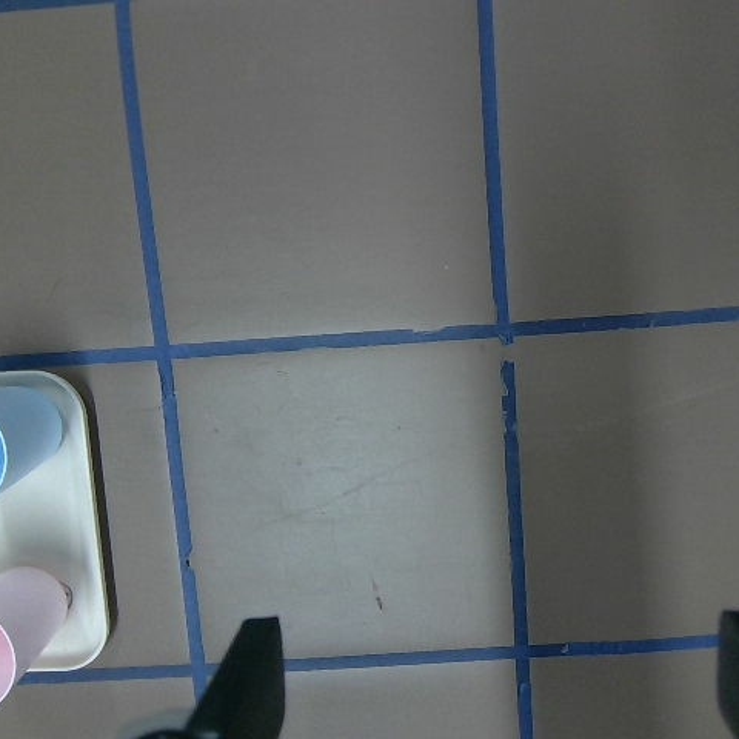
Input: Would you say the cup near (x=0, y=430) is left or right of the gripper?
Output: Looks like left.
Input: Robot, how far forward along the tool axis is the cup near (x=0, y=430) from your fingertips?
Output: 26cm more.
